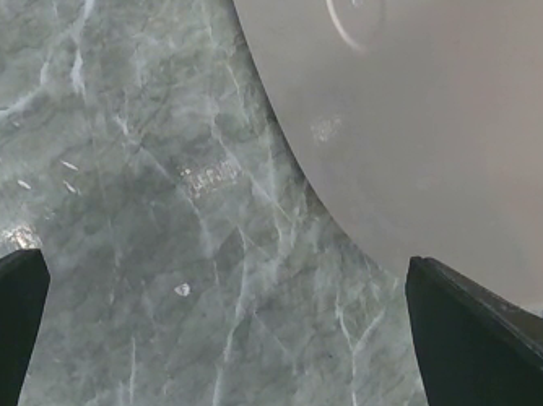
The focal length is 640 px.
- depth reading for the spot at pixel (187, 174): 32.6 centimeters
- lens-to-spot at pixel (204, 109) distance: 33.0 centimeters
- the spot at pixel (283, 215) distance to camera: 34.0 centimeters
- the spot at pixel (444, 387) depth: 12.4 centimeters
